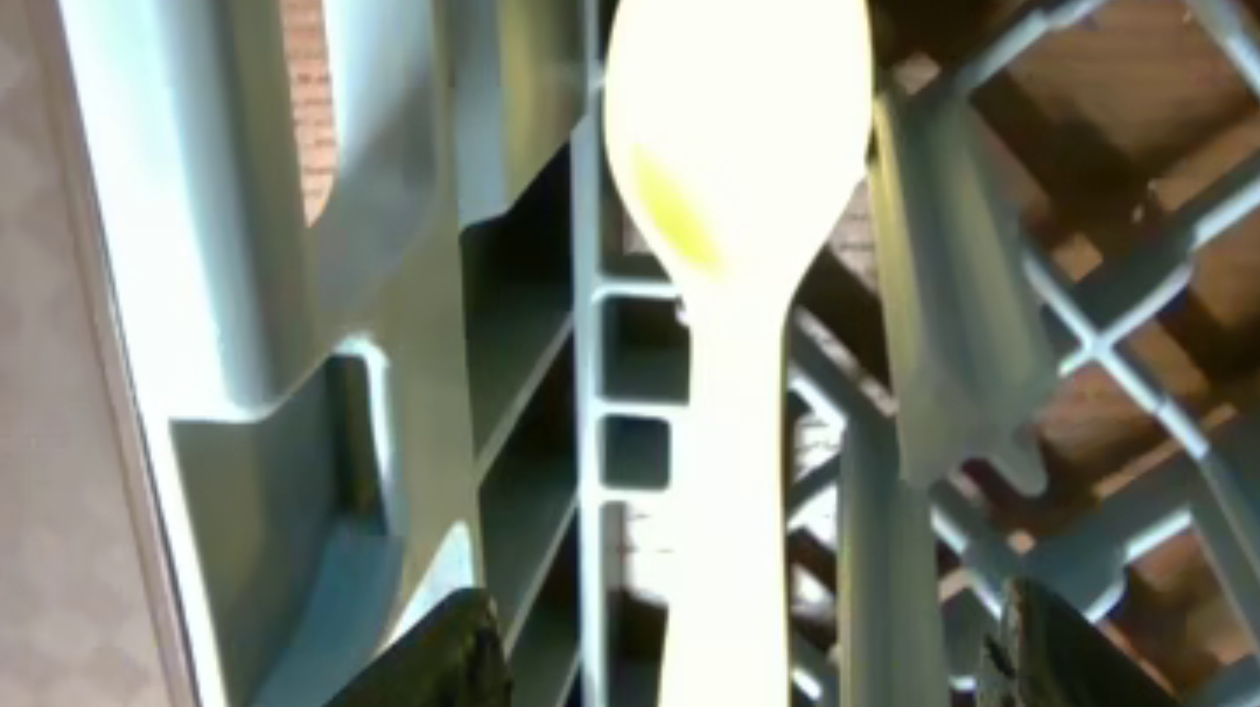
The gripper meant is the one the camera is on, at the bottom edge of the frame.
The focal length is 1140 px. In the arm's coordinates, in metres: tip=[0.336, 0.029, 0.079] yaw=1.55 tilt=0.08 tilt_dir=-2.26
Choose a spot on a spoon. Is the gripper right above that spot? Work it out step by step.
Spoon: pixel (743, 19)
Spot straight below the gripper: (760, 355)
Gap right in the image ≈ -0.002 m
Gap up in the image ≈ 0.046 m
Image right, in the arm's axes = (cos(yaw), sin(yaw)) = (cos(1.55), sin(1.55)) = (0.021, 1.000)
Image up, in the arm's axes = (-sin(yaw), cos(yaw)) = (-1.000, 0.021)
Move = gap right × image right + gap up × image up = -0.002 × (0.021, 1.000) + 0.046 × (-1.000, 0.021) = (-0.046, -0.001) m
Goal = tip + move = (0.336, 0.029) + (-0.046, -0.001) = (0.290, 0.028) m
Length of the move = √((-0.046)² + (-0.001)²) = 0.046 m
Lined up (within 0.02 m)? 0.046 ≥ 0.02, so no
